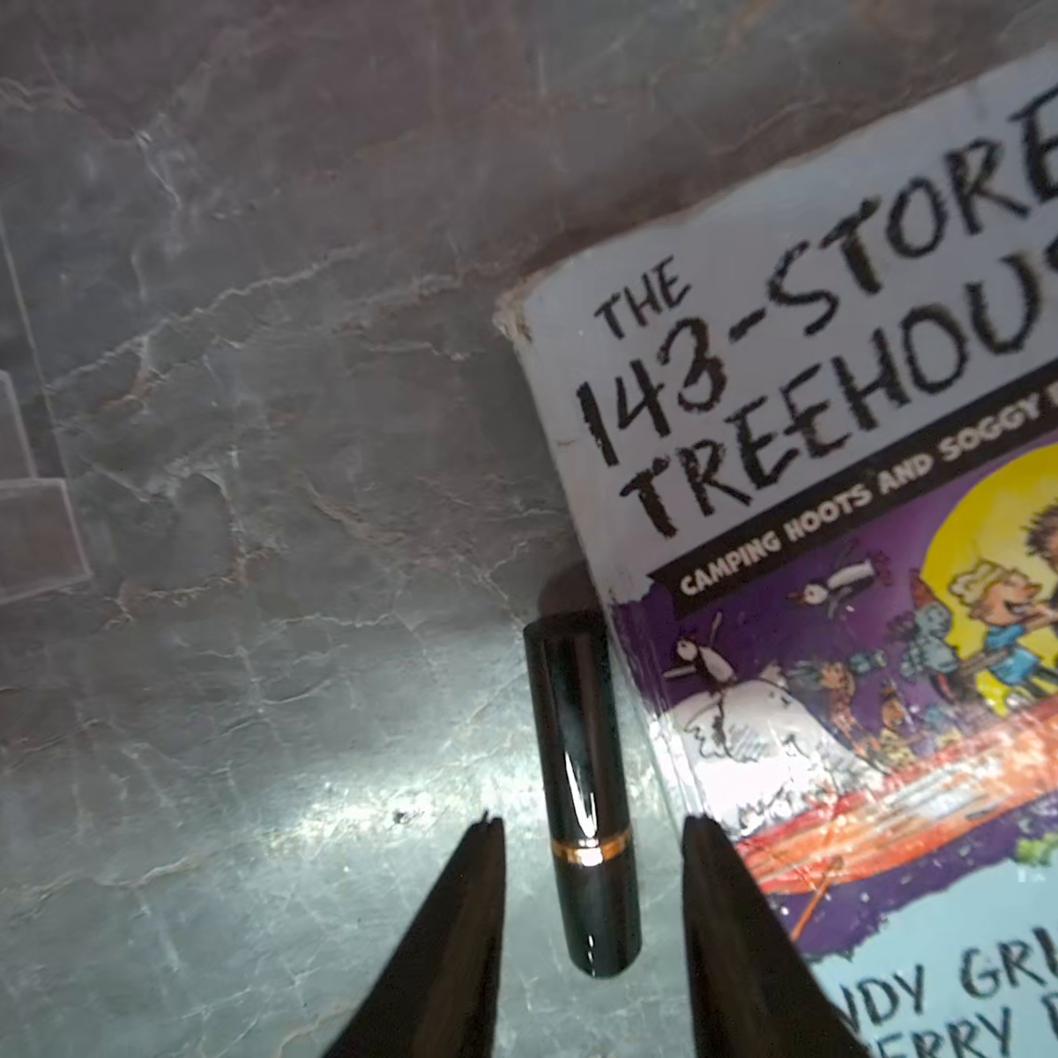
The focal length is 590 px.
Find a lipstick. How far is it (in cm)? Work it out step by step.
Location: (592, 850)
Edges: (545, 799), (624, 790)
Apparent size = sqrt((624 - 545)**2 + (799 - 790)**2) = 80 px
True size ~ 1.9 cm
Distance = focal length * true size / apparent size = 590 * 1.9 / 80 = 14.0 cm
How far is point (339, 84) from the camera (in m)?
0.138
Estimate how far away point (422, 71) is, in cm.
13.8
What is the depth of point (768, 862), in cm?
13.5
